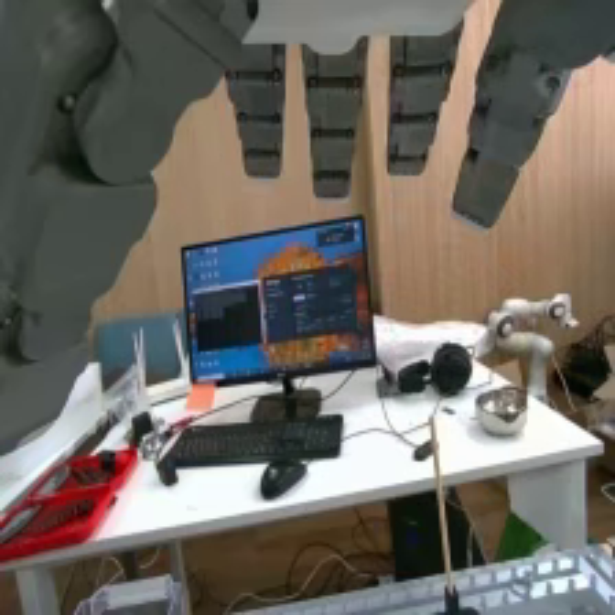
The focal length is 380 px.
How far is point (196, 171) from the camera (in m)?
2.674
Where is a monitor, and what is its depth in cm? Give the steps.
Position in the image: (286, 303)
Edge pixels: (189, 316), (369, 302)
Size in the image = √((369 − 189)² + (316 − 302)²) = 181 px
Real size ≈ 53.4 cm
Distance from the camera = focal length × real size / size in the image = 380 × 53.4 / 181 = 112.1 cm
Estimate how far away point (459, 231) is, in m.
2.651
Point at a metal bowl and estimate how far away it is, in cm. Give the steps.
Position in the image: (501, 410)
Edge pixels: (476, 411), (525, 411)
Size in the image = 525 − 476 = 49 px
Real size ≈ 10.5 cm
Distance from the camera = focal length × real size / size in the image = 380 × 10.5 / 49 = 81.4 cm
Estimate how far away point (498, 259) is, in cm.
272.8
